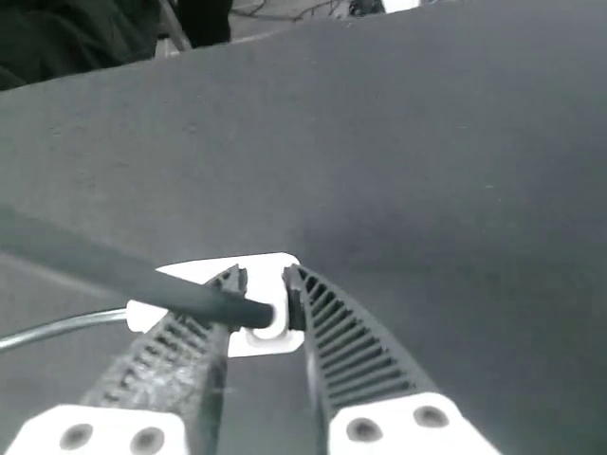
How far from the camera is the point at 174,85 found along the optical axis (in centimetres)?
27.9

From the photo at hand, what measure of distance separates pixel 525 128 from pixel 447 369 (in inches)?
5.19

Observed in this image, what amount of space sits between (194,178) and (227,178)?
19mm

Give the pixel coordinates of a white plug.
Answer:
(256, 335)

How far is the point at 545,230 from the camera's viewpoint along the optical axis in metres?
0.21

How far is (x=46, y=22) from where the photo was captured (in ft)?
1.62

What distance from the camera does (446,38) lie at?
10.18 inches

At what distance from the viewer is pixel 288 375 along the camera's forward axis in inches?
7.84

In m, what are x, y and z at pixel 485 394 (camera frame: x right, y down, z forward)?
(0.079, 0.073, 0.184)

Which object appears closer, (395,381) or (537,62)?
(395,381)

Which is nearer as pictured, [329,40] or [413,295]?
[413,295]

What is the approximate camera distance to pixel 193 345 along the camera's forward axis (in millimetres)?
96

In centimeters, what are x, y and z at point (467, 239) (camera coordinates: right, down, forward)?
(8.2, 0.9, 21.0)

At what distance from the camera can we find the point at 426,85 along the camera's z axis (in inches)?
9.78

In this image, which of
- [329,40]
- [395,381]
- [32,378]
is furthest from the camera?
[329,40]

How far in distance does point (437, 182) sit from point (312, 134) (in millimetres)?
75

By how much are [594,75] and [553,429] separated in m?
0.18

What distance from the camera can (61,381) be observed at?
0.22m
